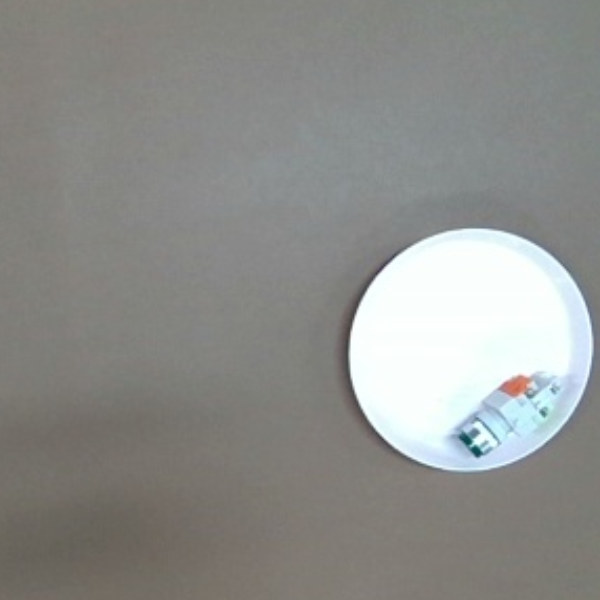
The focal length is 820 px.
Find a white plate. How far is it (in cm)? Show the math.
Pixel: (473, 309)
Opposite edges: (351, 350), (592, 350)
Size in the image = 592 − 351 = 241 px
Real size ≈ 18.3 cm
Depth = focal length × real size ÷ size in the image = 820 × 18.3 ÷ 241 = 62.3 cm
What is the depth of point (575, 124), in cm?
60.7
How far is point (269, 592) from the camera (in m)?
0.658
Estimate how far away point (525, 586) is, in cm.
65.3
